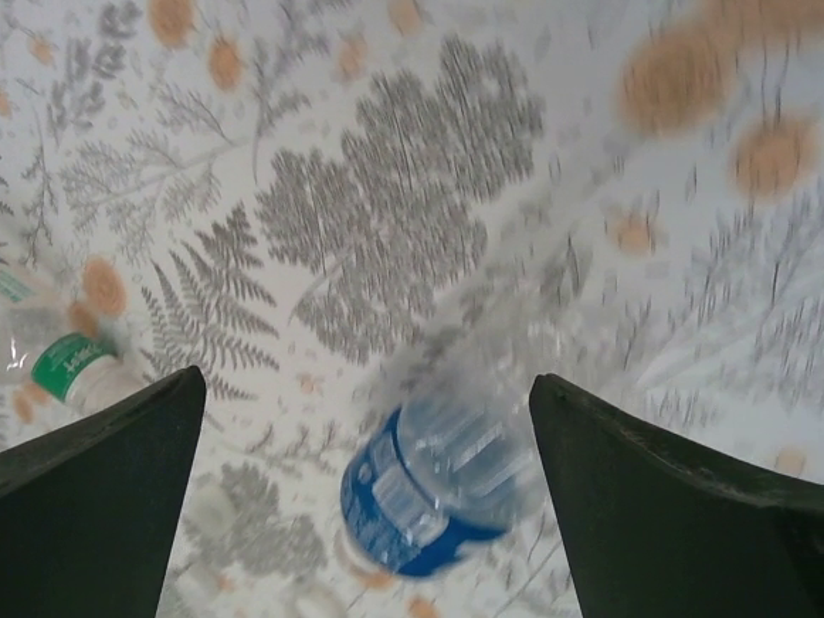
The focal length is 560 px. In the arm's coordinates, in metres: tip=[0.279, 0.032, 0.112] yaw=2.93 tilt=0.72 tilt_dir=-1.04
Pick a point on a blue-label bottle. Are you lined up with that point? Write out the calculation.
Blue-label bottle: at (438, 488)
Going straight down, the gripper lands at: (492, 285)
Offset right in the image ≈ 0.003 m
Offset up in the image ≈ -0.066 m
Image right, in the arm's axes = (cos(yaw), sin(yaw)) = (cos(2.93), sin(2.93)) = (-0.978, 0.210)
Image up, in the arm's axes = (-sin(yaw), cos(yaw)) = (-0.210, -0.978)
Move = offset right × image right + offset up × image up = 0.003 × (-0.978, 0.210) + (-0.066) × (-0.210, -0.978) = (0.011, 0.065) m
Target = tip + move = (0.279, 0.032) + (0.011, 0.065) = (0.290, 0.097) m
Length of the move = √(0.011² + 0.065²) = 0.066 m
Lined up (within 0.02 m)? 0.066 ≥ 0.02, so no
